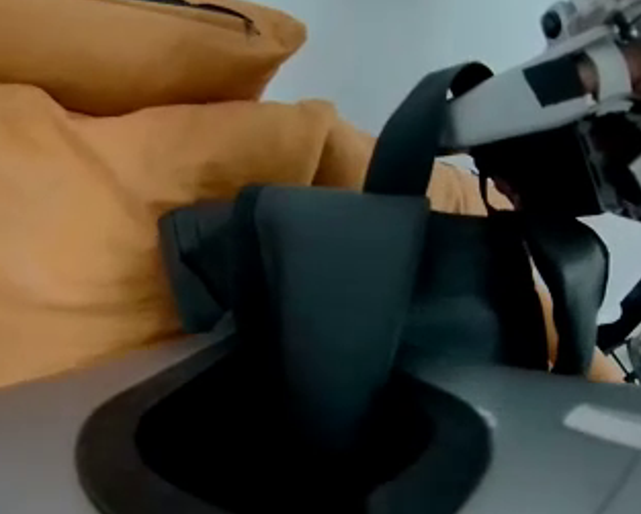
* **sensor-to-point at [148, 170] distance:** 17.7 cm
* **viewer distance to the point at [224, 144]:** 19.8 cm
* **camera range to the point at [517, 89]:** 10.5 cm
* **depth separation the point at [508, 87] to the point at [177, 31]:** 6.9 cm
